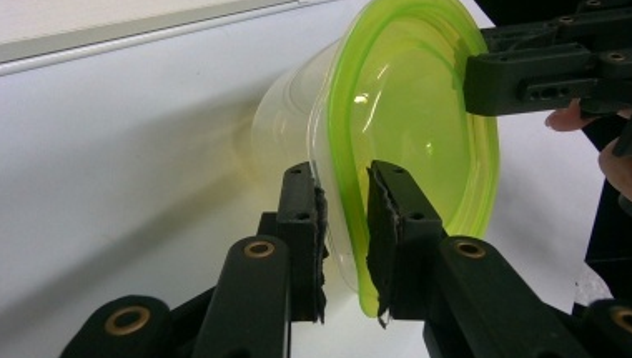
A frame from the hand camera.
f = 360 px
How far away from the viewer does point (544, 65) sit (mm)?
127 millimeters

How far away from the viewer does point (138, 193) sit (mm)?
133 millimeters

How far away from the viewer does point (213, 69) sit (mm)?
176 millimeters

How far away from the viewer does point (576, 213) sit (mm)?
302 millimeters

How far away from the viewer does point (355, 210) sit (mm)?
100 millimeters

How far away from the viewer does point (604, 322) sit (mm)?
55 millimeters

